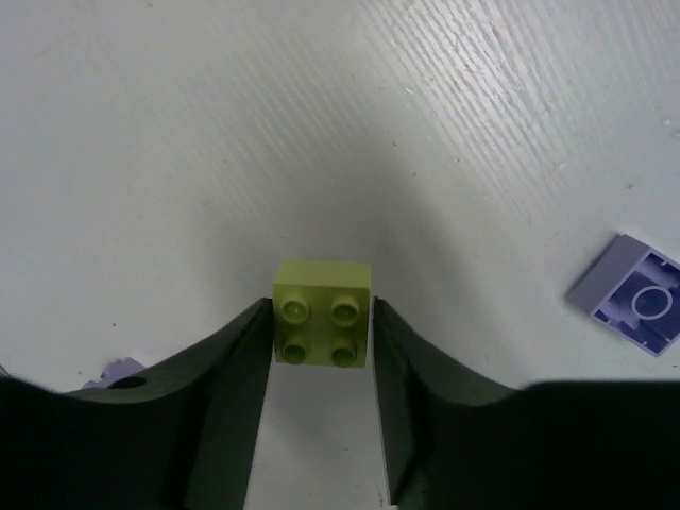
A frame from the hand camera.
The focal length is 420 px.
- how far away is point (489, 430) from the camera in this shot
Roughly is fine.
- 0.04 metres
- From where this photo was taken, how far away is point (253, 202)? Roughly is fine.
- 0.18 metres
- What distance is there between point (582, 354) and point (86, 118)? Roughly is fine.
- 0.24 metres
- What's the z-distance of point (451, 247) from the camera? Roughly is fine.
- 0.17 metres
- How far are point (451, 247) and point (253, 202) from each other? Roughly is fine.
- 0.09 metres
